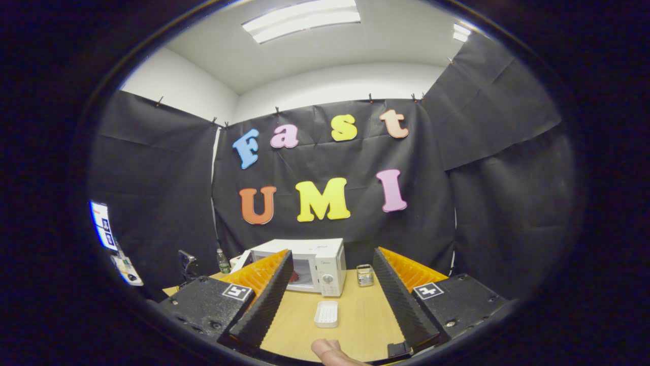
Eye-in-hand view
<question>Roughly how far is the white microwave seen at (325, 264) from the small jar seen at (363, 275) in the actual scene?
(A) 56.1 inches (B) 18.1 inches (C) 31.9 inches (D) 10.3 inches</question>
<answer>(D)</answer>
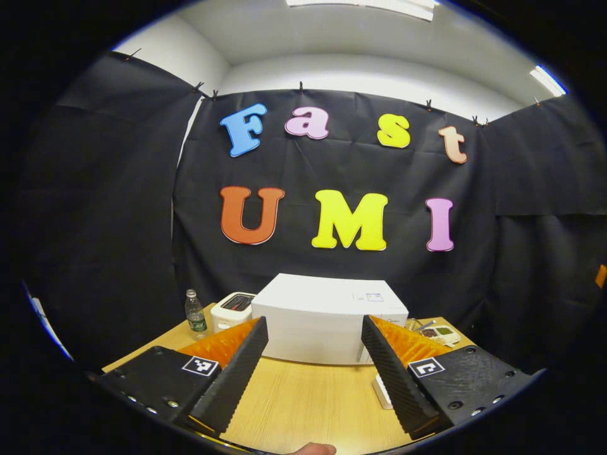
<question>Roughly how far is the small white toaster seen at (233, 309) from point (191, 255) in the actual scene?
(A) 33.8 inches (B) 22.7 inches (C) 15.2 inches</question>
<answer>(B)</answer>
